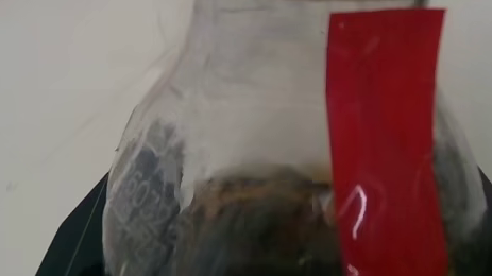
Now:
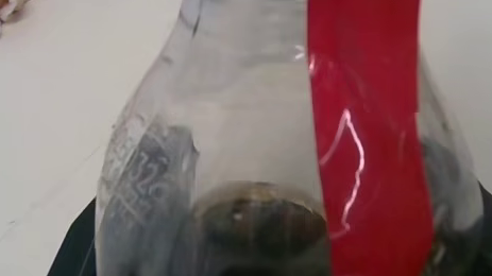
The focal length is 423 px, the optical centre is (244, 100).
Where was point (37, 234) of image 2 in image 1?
[15, 218]
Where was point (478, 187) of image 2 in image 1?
on the gripper
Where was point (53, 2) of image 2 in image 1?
out of view
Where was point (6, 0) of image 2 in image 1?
out of view
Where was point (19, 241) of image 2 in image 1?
out of view
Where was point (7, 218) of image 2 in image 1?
out of view
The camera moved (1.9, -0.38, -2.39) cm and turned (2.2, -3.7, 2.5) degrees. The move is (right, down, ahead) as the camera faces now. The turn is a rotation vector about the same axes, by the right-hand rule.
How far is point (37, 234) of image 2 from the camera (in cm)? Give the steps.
Match in image 1: (15, 218)
Lens distortion: small
Without the rotation = (15, 218) rotated by (-2.2, 3.7, -2.5) degrees = (52, 241)
Parallax in x = 52 - 37 = 15 px
Pixels from centre = 52 - 244 = -192 px
Depth = (focal length * move right - pixels from centre * move ahead) / parallax = (423 * 1.9 - (-192) * (-2.39)) / 15 = (803.7 - 458.88) / 15 = 344.82 / 15 = 23.0 cm
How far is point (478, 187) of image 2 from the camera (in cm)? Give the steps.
Match in image 1: it moves with the camera, so can't triangulate
Depth by eye: about 7.7 cm
